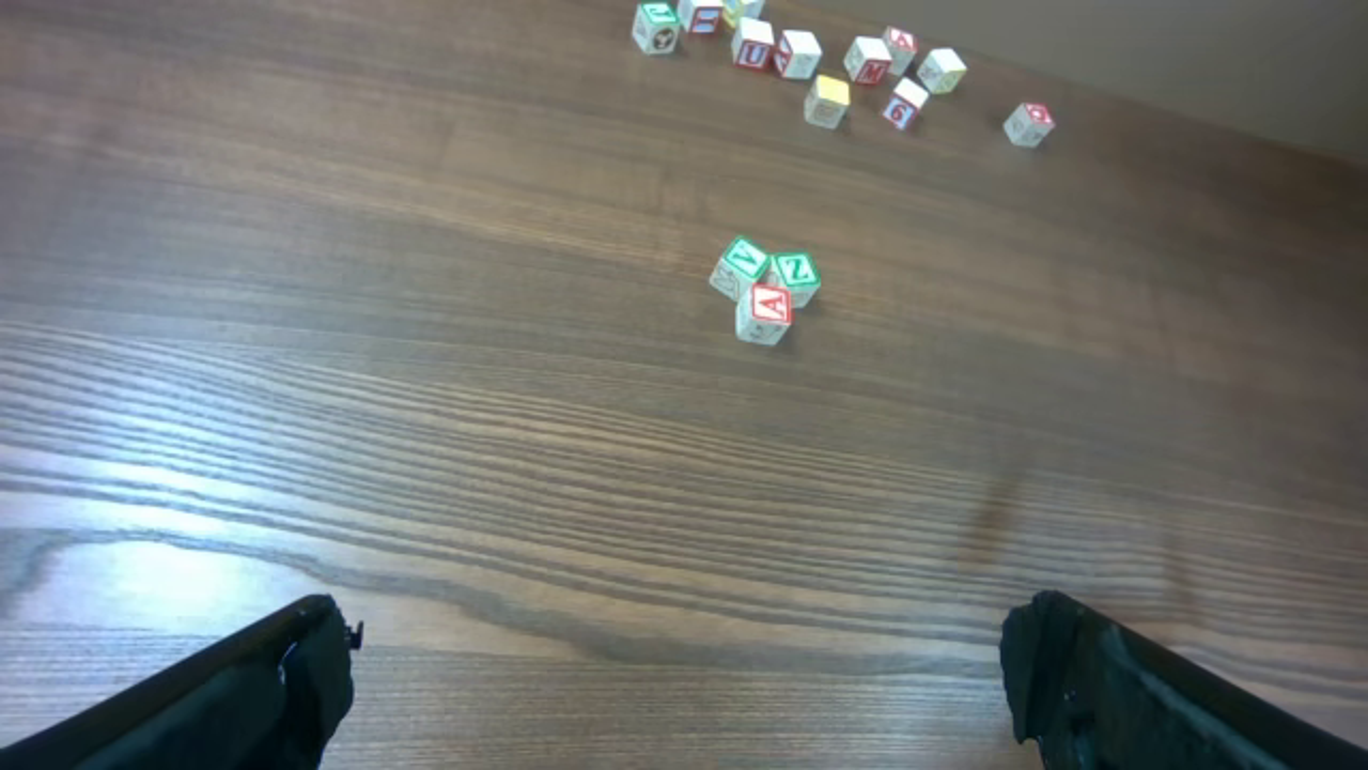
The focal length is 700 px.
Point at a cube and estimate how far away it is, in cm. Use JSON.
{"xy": [742, 266], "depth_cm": 49.2}
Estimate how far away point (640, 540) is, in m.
0.413
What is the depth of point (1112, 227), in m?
0.686
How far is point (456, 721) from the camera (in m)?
0.346
